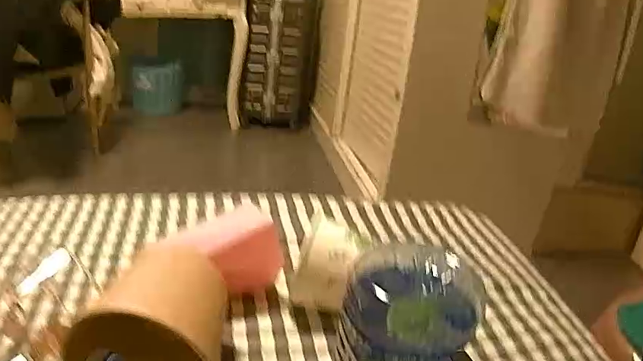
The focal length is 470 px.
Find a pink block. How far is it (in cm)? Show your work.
Position in the image: (240, 242)
Edges: (213, 217), (246, 293)
Span in pixels = sqrt((246 - 213)**2 + (293 - 217)**2) = 83 px
Actual span ~ 6.1 cm
Depth = focal length * actual span / span in pixels = 470 * 6.1 / 83 = 34.5 cm
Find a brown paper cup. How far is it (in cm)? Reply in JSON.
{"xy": [159, 314], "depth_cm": 21.5}
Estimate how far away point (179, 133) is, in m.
2.213
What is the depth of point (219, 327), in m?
0.261
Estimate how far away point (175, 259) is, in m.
0.276
